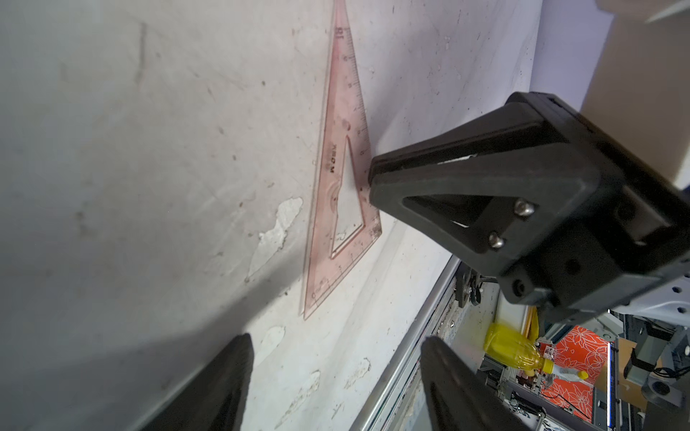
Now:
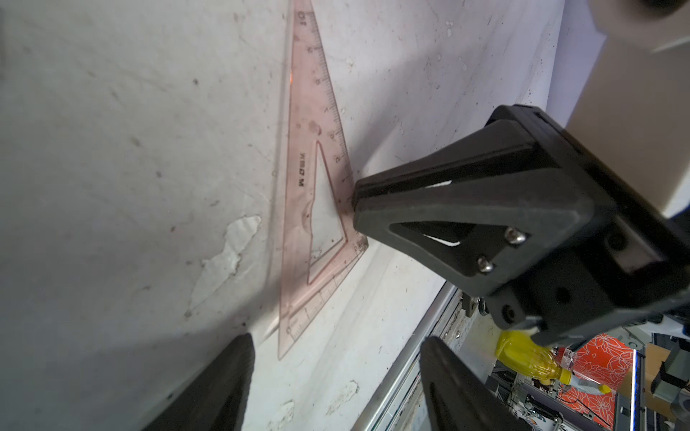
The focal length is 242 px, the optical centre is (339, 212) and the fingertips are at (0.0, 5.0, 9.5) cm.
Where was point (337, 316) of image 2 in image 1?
[356, 295]
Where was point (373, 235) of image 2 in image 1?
[387, 210]
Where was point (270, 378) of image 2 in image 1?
[302, 345]
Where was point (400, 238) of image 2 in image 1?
[412, 213]
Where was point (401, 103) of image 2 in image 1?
[410, 106]
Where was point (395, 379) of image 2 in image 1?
[399, 362]
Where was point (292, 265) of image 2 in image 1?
[321, 241]
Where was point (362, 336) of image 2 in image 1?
[374, 316]
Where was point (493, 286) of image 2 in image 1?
[505, 263]
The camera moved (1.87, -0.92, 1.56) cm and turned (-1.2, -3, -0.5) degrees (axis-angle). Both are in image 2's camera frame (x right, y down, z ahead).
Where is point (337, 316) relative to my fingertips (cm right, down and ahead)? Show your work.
Same point in image 1: (356, 295)
Lens distortion: small
Corrected for the turn = (356, 295) rotated by (1.2, 3, 0.5) degrees = (368, 290)
Shift in x = 368 − 337 = 31 px
Pixels from centre = 368 − 339 = 29 px
Depth = (focal length × move right − pixels from centre × move ahead) ÷ shift = (242 × 1.87 − 29 × 1.56) ÷ 31 = (452.54 − 45.24) ÷ 31 = 407.3 ÷ 31 = 13.1 cm
Right of the camera ≈ -0.1 cm
Down from the camera ≈ 5.3 cm
Offset = (right, down, depth) − fingertips = (-0.1, 5.3, 13.1) − (0.0, 5.0, 9.5) = (-0.1, 0.3, 3.6) cm
Would closing now pinch that exact spot? no
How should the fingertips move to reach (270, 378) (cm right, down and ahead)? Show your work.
Same point in image 1: (302, 345)
Lens distortion: small
Corrected for the turn = (302, 345) rotated by (1.2, 3, 0.5) degrees = (314, 337)
Shift in x = 314 − 270 = 44 px
Pixels from centre = 314 − 339 = -25 px
Depth = (focal length × move right − pixels from centre × move ahead) ÷ shift = (242 × 1.87 − (-25) × 1.56) ÷ 44 = (452.54 − (-39)) ÷ 44 = 491.54 ÷ 44 = 11.2 cm
Right of the camera ≈ -3.2 cm
Down from the camera ≈ 7.2 cm
Offset = (right, down, depth) − fingertips = (-3.2, 7.2, 11.2) − (0.0, 5.0, 9.5) = (-3.2, 2.2, 1.7) cm
Would closing now pinch that exact spot? no
